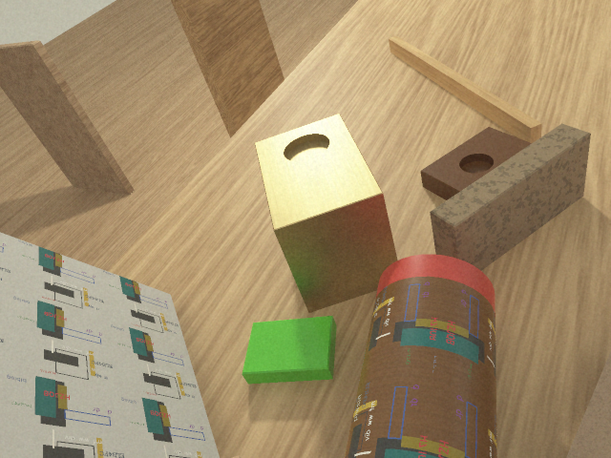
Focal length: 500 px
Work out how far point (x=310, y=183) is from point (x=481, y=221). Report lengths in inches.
4.0 in
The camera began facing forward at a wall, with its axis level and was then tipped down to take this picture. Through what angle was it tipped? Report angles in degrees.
40 deg
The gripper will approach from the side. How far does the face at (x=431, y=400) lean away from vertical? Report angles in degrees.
75 deg
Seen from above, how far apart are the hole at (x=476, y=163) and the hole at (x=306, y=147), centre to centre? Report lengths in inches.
4.5 in
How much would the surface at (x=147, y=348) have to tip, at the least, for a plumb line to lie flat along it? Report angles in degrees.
31 deg
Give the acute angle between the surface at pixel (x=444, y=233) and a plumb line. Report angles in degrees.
0 deg
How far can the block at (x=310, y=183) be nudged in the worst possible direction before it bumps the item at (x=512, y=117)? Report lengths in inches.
5.3 in
